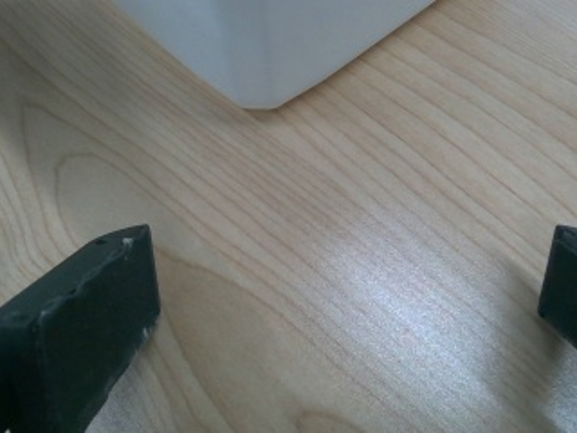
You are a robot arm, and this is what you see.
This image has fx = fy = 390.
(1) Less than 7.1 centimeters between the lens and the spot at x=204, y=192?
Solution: No
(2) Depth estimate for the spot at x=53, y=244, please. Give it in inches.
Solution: 4.3 inches
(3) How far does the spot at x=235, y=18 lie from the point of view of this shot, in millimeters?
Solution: 90 millimeters
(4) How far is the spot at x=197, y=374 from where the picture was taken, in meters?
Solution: 0.092 meters
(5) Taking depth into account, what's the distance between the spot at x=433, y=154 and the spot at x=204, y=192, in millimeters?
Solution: 68 millimeters
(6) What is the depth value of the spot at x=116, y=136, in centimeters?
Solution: 12.5 centimeters
